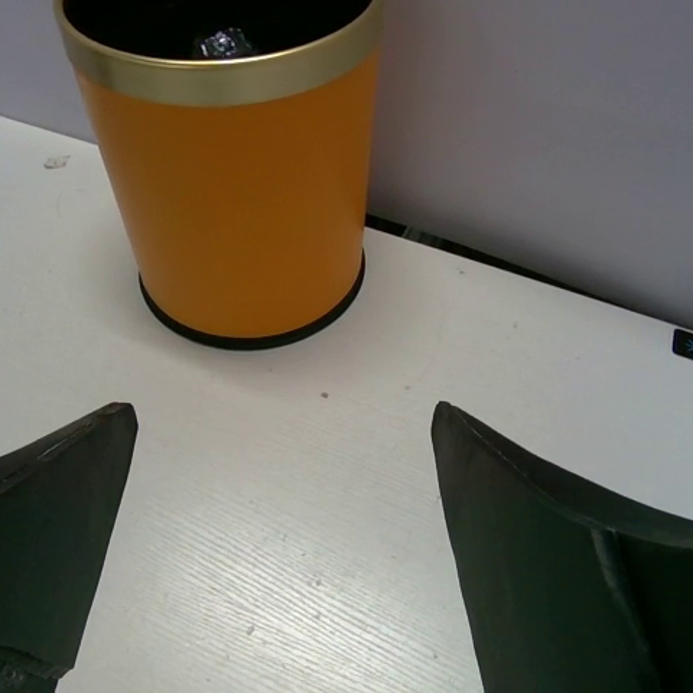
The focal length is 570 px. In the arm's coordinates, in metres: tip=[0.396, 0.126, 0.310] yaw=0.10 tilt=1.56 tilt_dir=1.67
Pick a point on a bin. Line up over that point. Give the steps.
Bin: at (237, 158)
Spot straight below the gripper: (300, 651)
Error right in the picture ≈ -0.040 m
Error up in the picture ≈ 0.250 m
Picture right, in the arm's axes = (cos(yaw), sin(yaw)) = (cos(0.10), sin(0.10)) = (0.995, 0.100)
Picture up, in the arm's axes = (-sin(yaw), cos(yaw)) = (-0.100, 0.995)
Move = error right × picture right + error up × picture up = -0.040 × (0.995, 0.100) + 0.250 × (-0.100, 0.995) = (-0.065, 0.245) m
New position = tip + move = (0.396, 0.126) + (-0.065, 0.245) = (0.331, 0.371) m
Distance to move = √((-0.065)² + 0.245²) = 0.253 m
Already lined up (within 0.02 m)? 0.253 ≥ 0.02, so no
